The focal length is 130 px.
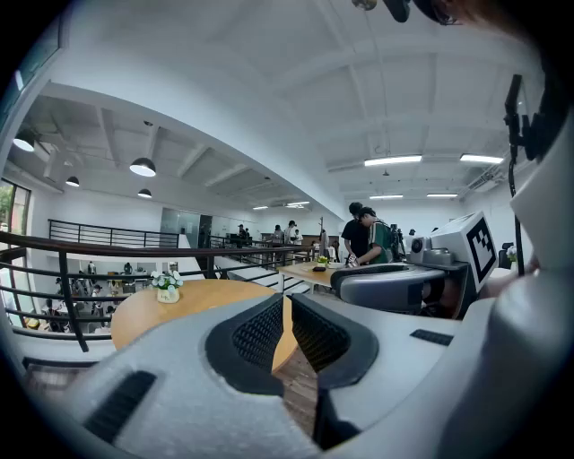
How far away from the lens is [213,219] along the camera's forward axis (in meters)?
6.528

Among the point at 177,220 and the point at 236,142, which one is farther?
the point at 177,220

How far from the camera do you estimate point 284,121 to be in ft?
7.397

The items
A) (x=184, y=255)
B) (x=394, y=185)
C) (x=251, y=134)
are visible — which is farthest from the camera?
(x=394, y=185)

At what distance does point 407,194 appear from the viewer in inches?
187.88

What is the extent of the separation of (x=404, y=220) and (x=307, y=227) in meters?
4.523

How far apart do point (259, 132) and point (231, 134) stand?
0.557 meters

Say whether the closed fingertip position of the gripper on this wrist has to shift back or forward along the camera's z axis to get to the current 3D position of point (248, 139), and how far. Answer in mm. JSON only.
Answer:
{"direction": "forward", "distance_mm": 1471}

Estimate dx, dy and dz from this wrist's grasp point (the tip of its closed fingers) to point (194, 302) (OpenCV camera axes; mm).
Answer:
(-550, 383, 528)

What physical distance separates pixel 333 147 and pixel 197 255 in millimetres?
3846

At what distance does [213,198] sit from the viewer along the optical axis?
650.3 centimetres

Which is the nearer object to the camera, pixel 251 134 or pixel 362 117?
pixel 251 134

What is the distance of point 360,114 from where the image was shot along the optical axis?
80.50 inches

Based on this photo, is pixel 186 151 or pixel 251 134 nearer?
pixel 251 134

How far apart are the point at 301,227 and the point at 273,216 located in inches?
59.47

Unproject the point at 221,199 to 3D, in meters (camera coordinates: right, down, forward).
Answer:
(-3.545, -1.523, 6.735)

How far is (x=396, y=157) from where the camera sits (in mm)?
2041

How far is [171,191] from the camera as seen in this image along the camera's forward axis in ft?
15.591

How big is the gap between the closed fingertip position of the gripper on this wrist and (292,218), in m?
6.381

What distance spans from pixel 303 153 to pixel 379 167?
272.1 centimetres

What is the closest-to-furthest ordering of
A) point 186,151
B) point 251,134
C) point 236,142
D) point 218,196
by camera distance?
1. point 236,142
2. point 251,134
3. point 186,151
4. point 218,196

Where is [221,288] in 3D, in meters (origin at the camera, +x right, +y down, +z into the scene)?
(-0.504, 0.460, 0.920)

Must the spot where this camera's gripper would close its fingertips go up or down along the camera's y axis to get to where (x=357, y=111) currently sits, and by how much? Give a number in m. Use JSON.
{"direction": "up", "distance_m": 2.358}

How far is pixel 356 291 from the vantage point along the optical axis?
10.0 centimetres

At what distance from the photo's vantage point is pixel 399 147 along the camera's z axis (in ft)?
8.628

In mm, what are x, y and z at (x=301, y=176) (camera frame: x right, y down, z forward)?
(307, -1108, 2776)

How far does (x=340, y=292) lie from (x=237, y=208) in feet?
24.375
